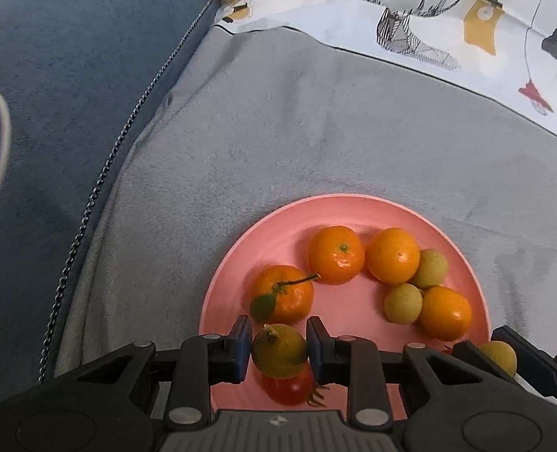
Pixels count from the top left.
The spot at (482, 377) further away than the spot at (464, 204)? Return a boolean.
False
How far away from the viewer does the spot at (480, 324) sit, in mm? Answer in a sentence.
In this image, the depth of the spot at (480, 324) is roughly 186 mm.
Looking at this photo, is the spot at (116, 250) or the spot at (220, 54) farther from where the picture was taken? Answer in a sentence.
Seen from the camera, of the spot at (116, 250) and the spot at (220, 54) the further one is the spot at (220, 54).
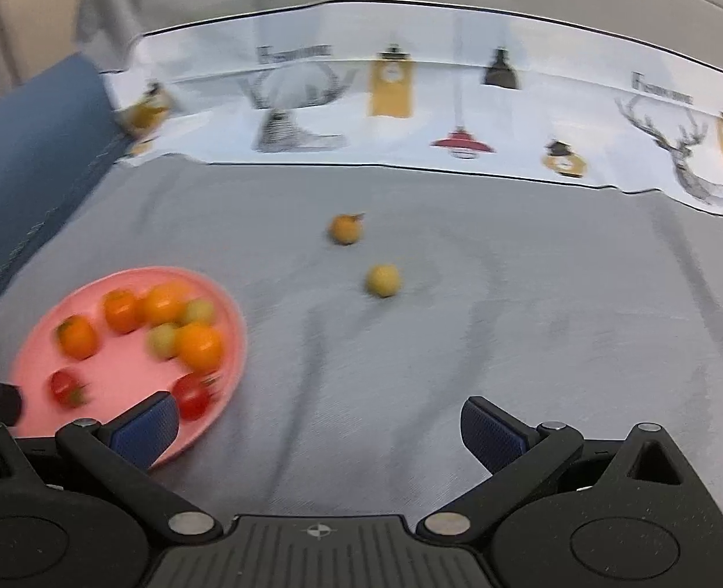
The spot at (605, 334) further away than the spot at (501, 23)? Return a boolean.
False
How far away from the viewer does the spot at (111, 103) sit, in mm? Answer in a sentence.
In this image, the depth of the spot at (111, 103) is roughly 514 mm.
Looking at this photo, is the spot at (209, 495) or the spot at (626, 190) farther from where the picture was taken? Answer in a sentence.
Seen from the camera, of the spot at (209, 495) and the spot at (626, 190) the further one is the spot at (626, 190).
